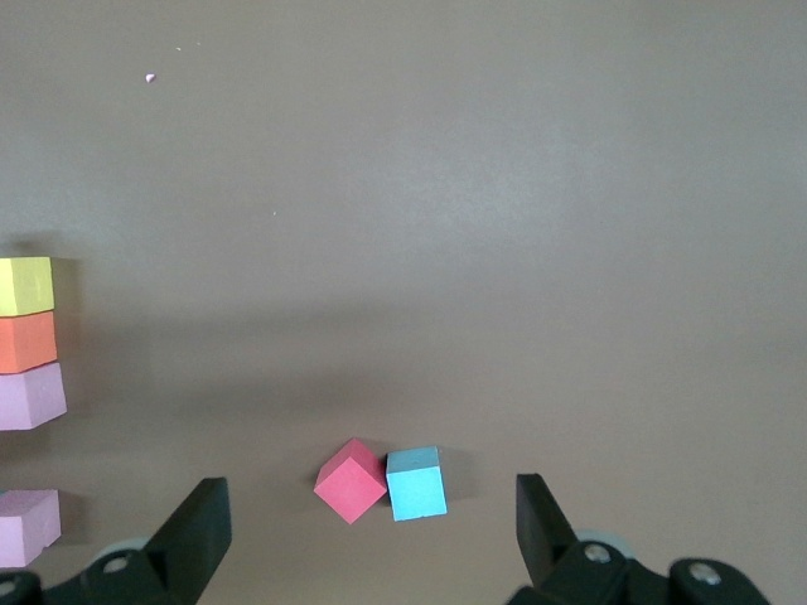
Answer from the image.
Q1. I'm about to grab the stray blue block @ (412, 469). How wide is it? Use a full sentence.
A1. The stray blue block @ (412, 469) measures 6.0 centimeters across.

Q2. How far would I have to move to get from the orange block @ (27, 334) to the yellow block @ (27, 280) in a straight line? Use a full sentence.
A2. The 3D distance between the orange block @ (27, 334) and the yellow block @ (27, 280) comes to 6.1 centimeters.

